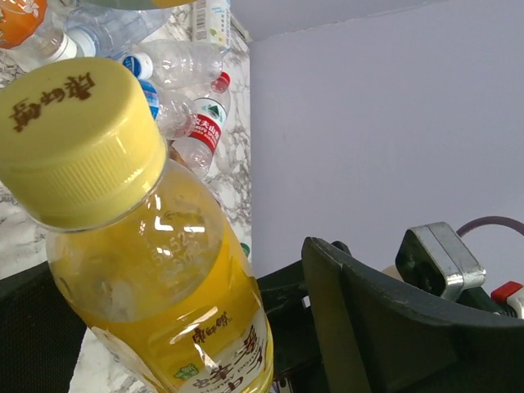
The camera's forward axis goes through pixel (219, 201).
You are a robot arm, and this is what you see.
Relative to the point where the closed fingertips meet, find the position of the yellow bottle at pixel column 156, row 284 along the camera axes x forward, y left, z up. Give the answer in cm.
[-6.6, 0.7, -0.1]

